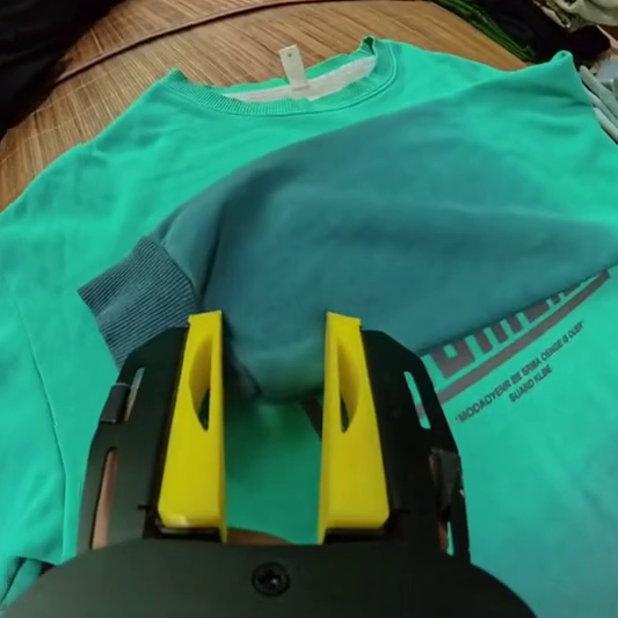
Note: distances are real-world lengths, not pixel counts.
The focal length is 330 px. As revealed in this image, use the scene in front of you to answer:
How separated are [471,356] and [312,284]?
10.3cm

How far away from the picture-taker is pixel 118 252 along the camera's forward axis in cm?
18.8

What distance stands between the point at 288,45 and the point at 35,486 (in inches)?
18.11

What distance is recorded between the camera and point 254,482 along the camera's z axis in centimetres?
14.8

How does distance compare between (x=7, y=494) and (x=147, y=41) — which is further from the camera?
(x=147, y=41)

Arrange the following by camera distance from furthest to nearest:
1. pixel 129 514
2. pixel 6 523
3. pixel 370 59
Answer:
pixel 370 59
pixel 6 523
pixel 129 514

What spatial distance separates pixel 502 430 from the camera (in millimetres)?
166

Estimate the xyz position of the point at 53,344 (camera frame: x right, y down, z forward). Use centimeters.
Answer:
(-15.4, 2.1, 15.9)

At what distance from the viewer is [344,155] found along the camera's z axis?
8.53 inches

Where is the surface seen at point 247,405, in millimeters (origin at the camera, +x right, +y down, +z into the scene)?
(-31, 49, 161)

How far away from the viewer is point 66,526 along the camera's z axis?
0.112 metres

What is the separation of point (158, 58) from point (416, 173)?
1.049 feet

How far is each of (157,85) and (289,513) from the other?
1.107 ft

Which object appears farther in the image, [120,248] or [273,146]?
[273,146]

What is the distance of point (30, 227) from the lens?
182mm

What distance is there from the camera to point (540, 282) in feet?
0.638

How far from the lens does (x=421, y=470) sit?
7.2cm

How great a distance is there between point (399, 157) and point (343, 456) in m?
0.215

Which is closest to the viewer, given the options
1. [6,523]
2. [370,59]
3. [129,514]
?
[129,514]

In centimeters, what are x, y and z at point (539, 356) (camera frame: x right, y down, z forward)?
(15.3, 2.9, 18.6)

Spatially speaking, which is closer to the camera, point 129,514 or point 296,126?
point 129,514

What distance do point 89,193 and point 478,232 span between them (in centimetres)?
27.7

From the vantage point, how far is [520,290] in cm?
19.1
